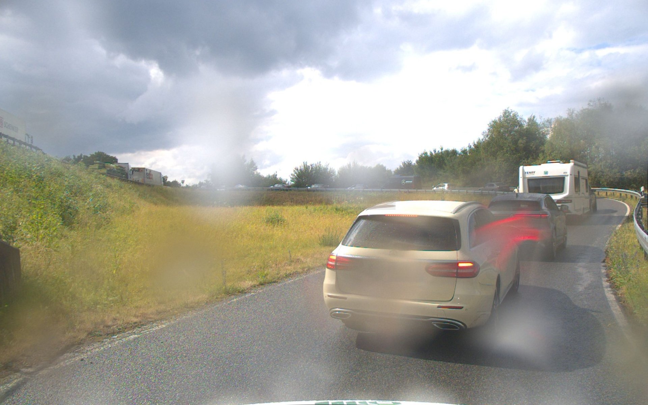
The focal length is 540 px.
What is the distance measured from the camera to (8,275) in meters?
7.54

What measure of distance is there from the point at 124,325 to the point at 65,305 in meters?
1.96

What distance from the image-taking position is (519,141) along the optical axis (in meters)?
77.0

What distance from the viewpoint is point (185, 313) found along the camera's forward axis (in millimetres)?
7349

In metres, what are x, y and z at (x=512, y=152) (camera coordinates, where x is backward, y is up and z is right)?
(-77.21, 6.28, 25.91)

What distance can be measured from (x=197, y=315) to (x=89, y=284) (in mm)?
3043

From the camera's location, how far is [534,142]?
76.9 metres

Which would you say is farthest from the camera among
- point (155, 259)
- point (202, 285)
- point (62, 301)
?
point (155, 259)

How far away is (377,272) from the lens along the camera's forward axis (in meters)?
5.57

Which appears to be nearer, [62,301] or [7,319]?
[7,319]

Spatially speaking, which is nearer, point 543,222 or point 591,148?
point 543,222

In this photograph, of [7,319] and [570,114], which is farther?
[570,114]

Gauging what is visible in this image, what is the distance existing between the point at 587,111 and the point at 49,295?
75403 millimetres

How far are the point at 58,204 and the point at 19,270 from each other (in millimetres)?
11689

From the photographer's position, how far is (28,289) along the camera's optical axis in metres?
7.84

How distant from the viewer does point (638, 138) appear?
66710 millimetres

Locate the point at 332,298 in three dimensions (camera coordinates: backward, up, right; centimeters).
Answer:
(-565, -98, 3)

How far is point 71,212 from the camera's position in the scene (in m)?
19.1

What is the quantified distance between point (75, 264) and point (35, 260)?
5.53 ft

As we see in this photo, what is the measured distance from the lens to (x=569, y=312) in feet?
23.8

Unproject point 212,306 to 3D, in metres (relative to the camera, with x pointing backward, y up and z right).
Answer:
(-7.78, -1.46, -1.67)

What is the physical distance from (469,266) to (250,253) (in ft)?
34.3

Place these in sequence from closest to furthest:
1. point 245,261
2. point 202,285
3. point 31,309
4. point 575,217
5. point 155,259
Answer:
1. point 31,309
2. point 202,285
3. point 155,259
4. point 245,261
5. point 575,217
